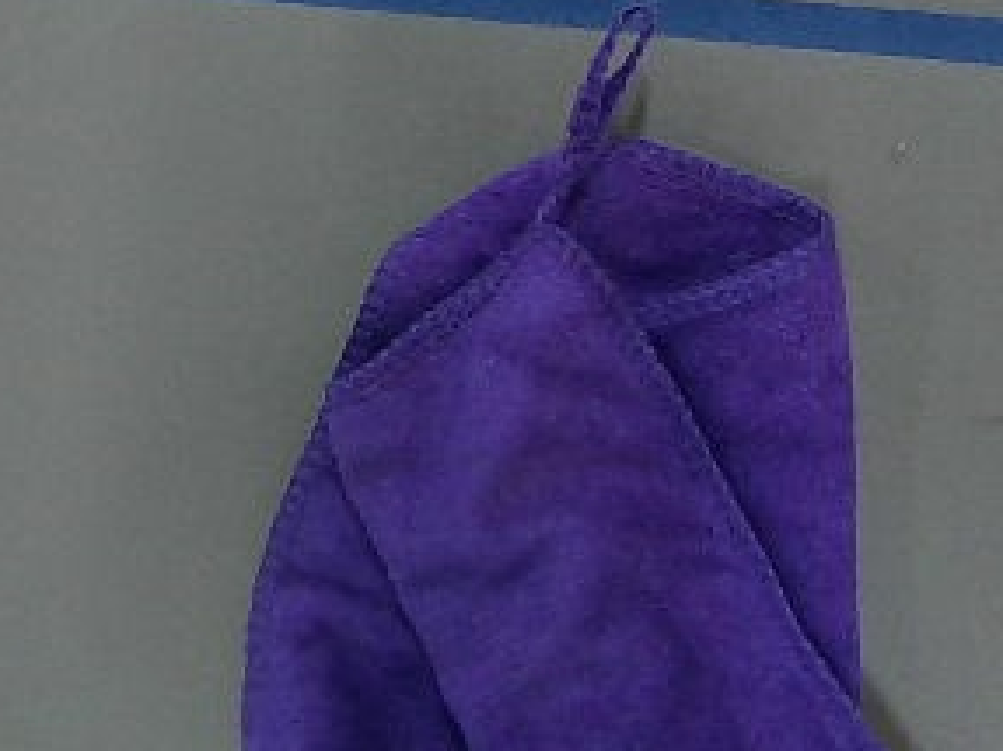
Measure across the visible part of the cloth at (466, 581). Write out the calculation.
True span ≈ 12.9 cm
Endpoints: (251, 630), (854, 495)
Span in pixels = √((854 - 251)² + (630 - 495)²) = 618 px
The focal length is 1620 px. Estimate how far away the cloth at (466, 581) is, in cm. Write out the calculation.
Depth = focal length · true span / span in pixels = 1620 · 12.9 / 618 = 33.8 cm
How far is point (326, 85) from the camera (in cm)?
35.2
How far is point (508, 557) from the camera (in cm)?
32.7
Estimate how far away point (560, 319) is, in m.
0.330
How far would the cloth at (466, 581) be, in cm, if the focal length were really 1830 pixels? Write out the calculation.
Depth = focal length · true span / span in pixels = 1830 · 12.9 / 618 = 38.2 cm
